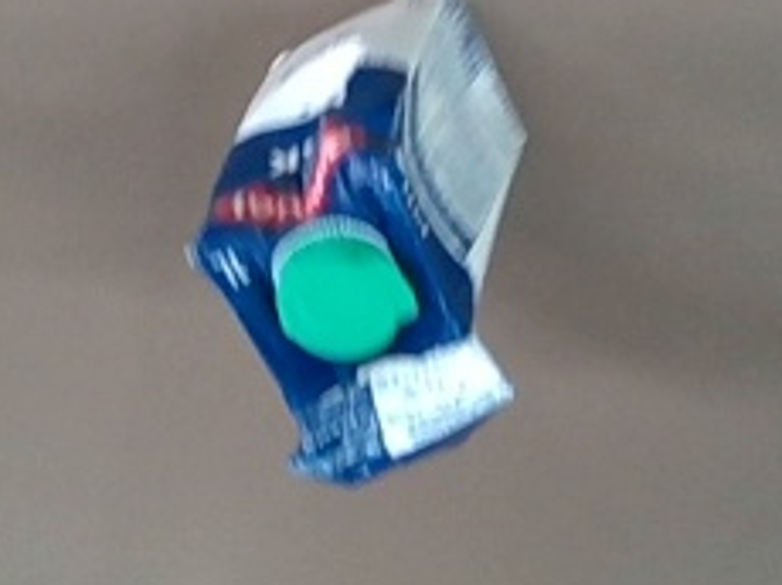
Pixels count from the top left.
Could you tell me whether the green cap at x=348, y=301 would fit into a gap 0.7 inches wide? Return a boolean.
false

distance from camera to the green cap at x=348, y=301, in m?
0.323 metres

